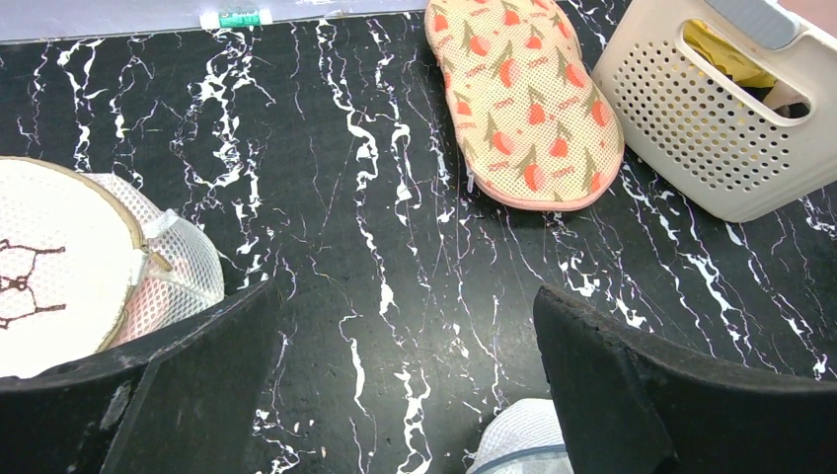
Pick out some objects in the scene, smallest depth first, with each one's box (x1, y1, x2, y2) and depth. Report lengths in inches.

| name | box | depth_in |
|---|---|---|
| white mesh laundry bag | [468, 399, 572, 474] | 10.3 |
| white mesh laundry bag | [0, 156, 223, 377] | 10.8 |
| beige plastic laundry basket | [593, 0, 837, 222] | 14.9 |
| yellow cloth | [684, 20, 776, 88] | 15.4 |
| carrot print mesh bag | [425, 0, 624, 210] | 16.6 |

